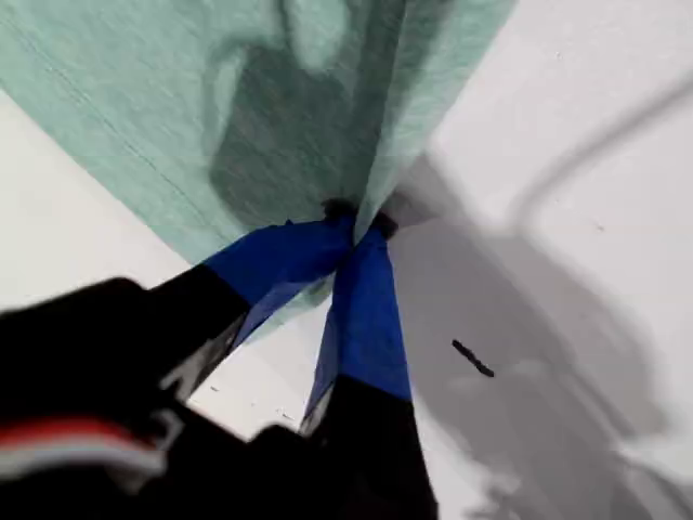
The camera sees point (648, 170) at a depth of 110 mm.
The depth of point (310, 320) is 180 mm.
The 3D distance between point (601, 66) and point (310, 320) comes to 114 mm.
